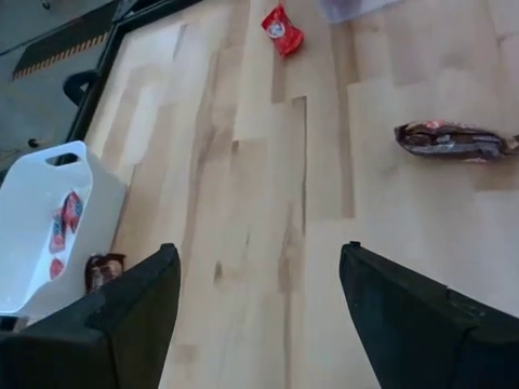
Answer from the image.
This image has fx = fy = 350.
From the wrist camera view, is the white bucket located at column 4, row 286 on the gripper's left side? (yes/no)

Yes

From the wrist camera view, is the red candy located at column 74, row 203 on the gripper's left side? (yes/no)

Yes

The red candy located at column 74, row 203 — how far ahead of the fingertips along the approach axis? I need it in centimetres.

32.8 centimetres

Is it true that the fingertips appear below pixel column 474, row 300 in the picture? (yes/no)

No

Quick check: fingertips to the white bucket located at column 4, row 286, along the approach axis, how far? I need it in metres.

0.256 metres

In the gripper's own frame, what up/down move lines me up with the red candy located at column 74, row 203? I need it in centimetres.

10.7 centimetres down

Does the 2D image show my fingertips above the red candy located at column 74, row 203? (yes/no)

No

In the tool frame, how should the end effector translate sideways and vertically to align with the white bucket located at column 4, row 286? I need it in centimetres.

28.1 centimetres to the left, then 18.6 centimetres down

